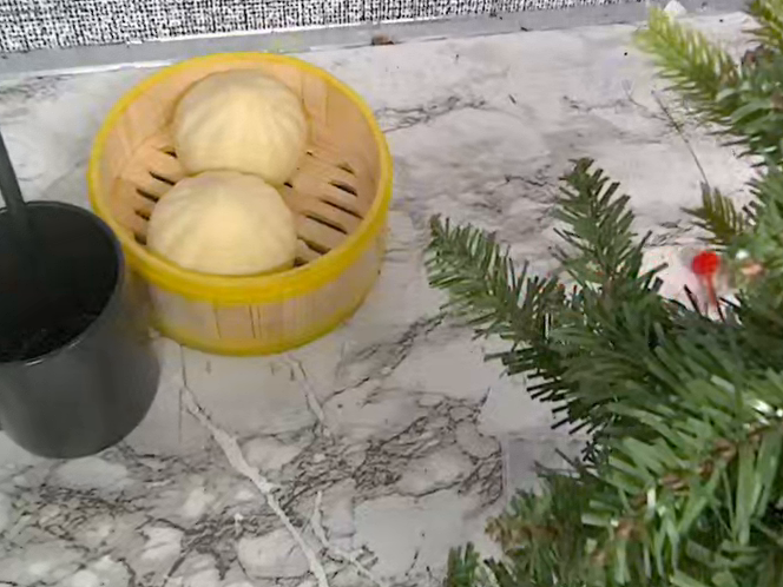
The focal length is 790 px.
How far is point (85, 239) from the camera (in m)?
0.369
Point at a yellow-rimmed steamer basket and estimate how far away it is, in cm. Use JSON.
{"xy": [271, 312], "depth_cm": 41.0}
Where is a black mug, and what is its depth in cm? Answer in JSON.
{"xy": [35, 317], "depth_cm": 39.1}
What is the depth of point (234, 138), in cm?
43.8
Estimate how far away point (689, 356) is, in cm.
21.7
